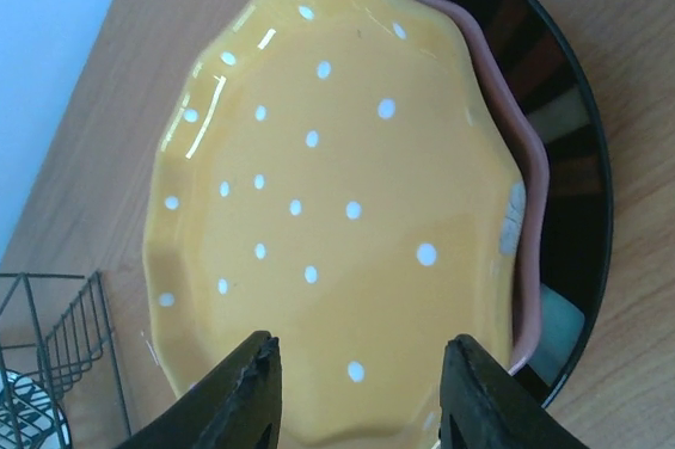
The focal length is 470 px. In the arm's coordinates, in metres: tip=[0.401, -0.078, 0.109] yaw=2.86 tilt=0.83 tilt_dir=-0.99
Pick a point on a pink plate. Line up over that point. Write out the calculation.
Pink plate: pixel (531, 217)
Going straight down, the gripper lands at: (475, 307)
Offset right in the image ≈ 0.015 m
Offset up in the image ≈ 0.026 m
Image right, in the arm's axes = (cos(yaw), sin(yaw)) = (cos(2.86), sin(2.86)) = (-0.961, 0.278)
Image up, in the arm's axes = (-sin(yaw), cos(yaw)) = (-0.278, -0.961)
Move = offset right × image right + offset up × image up = 0.015 × (-0.961, 0.278) + 0.026 × (-0.278, -0.961) = (-0.022, -0.021) m
New position = tip + move = (0.401, -0.078) + (-0.022, -0.021) = (0.379, -0.099) m
Length of the move = √((-0.022)² + (-0.021)²) = 0.030 m
Lined up before the move (within 0.02 m)? 0.030 ≥ 0.02, so no
